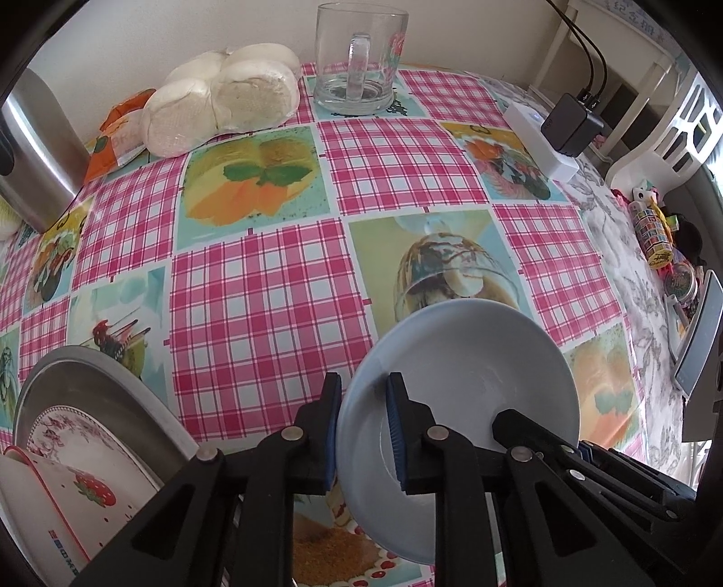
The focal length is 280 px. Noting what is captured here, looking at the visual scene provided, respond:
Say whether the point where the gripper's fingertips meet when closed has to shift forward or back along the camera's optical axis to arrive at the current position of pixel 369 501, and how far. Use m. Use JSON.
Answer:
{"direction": "back", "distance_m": 0.035}

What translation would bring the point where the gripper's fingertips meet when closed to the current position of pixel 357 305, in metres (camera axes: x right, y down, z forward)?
(-0.001, -0.038, 0.029)

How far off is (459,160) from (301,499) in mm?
275

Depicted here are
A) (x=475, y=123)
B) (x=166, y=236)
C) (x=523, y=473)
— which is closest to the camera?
(x=523, y=473)

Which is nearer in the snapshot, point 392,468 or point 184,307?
point 392,468

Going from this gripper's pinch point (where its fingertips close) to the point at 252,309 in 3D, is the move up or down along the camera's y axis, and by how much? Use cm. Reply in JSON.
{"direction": "up", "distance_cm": 3.5}

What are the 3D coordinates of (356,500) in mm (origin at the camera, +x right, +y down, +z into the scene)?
(-2, 75, 91)

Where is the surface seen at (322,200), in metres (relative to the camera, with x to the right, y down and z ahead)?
(-0.026, -0.076, 0.179)

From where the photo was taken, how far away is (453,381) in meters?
0.131

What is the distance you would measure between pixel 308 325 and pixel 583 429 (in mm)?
214

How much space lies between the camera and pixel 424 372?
127 mm

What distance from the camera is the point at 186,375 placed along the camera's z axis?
0.136 metres

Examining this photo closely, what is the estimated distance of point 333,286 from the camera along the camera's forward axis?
162 millimetres

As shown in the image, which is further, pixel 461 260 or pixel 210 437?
pixel 461 260

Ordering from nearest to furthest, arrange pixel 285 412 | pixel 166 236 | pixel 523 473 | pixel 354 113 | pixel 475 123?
pixel 523 473, pixel 285 412, pixel 166 236, pixel 354 113, pixel 475 123

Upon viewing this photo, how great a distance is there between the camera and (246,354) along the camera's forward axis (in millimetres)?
144

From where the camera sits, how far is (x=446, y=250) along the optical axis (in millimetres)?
177

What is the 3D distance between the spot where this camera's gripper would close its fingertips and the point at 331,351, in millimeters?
28

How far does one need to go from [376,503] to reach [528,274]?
180 millimetres

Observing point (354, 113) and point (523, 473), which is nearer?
point (523, 473)

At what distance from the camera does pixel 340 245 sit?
0.560 ft

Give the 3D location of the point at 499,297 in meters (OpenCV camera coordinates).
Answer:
(0.093, -0.009, 0.169)

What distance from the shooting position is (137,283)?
0.490 ft

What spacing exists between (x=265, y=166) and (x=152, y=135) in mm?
117

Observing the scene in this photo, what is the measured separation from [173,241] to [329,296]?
12.3 centimetres

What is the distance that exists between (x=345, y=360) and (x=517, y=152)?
0.921ft

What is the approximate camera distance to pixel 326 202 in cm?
17.8
